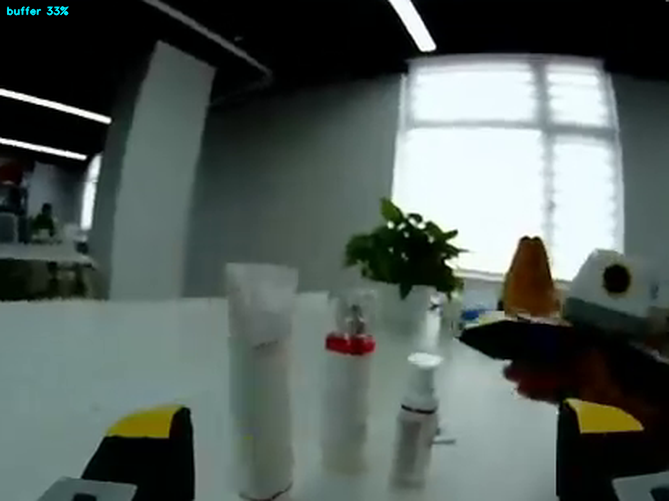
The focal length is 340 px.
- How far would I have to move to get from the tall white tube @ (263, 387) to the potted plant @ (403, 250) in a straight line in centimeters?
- 85 cm.
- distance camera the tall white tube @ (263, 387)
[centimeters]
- 18 cm.
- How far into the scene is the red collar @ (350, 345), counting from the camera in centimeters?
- 28 cm.
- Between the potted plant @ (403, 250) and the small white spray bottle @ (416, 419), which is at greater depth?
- The potted plant.
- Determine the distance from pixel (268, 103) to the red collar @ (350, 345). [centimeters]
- 336 cm.
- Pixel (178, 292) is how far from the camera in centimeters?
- 272 cm.
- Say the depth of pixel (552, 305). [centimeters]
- 110 cm.
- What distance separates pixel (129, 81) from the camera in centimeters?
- 230 cm.
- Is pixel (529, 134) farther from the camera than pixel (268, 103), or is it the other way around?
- Pixel (268, 103).
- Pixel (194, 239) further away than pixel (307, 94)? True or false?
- True.
